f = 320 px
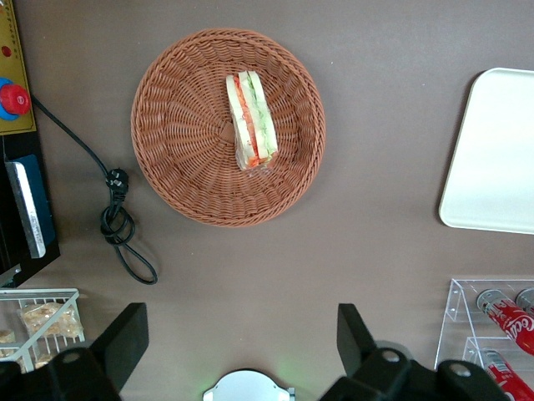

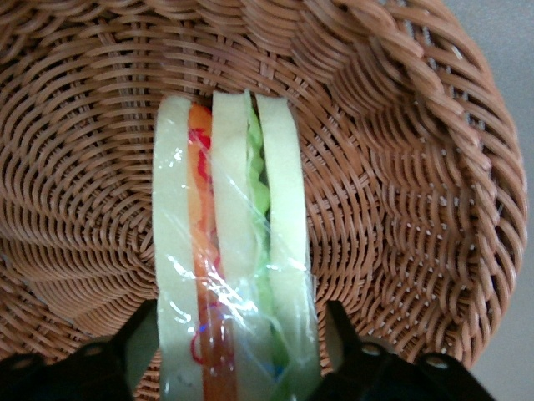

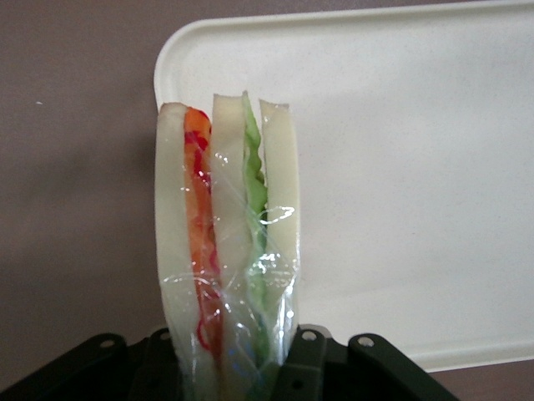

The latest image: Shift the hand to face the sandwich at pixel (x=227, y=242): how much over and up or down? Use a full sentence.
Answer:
You point straight at the sandwich at pixel (x=227, y=242) after moving 0.1 cm left and 5.2 cm up.
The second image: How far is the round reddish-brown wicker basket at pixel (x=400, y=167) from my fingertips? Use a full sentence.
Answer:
From the fingertips, the distance to the round reddish-brown wicker basket at pixel (x=400, y=167) comes to 10.0 cm.
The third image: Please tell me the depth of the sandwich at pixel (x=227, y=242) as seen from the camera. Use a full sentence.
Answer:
From the look of it, the sandwich at pixel (x=227, y=242) is 9.7 cm from the camera.
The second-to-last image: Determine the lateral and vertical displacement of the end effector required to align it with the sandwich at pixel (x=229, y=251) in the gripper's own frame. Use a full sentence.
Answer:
To line the gripper up with the sandwich at pixel (x=229, y=251), it should move 0.0 cm left and 4.8 cm up.
